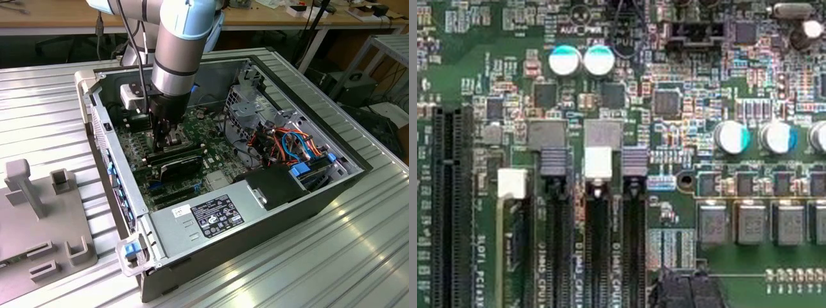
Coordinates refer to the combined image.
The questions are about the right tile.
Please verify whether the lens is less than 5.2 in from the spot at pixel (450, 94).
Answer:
No.
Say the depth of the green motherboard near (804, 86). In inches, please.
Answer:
About 6.8 in.
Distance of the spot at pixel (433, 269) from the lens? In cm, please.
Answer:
About 16.8 cm.
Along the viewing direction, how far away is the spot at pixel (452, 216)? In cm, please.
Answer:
About 16.8 cm.
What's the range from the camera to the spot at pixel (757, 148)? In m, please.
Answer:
About 0.173 m.
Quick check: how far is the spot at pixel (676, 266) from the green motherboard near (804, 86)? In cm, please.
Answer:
About 6.1 cm.
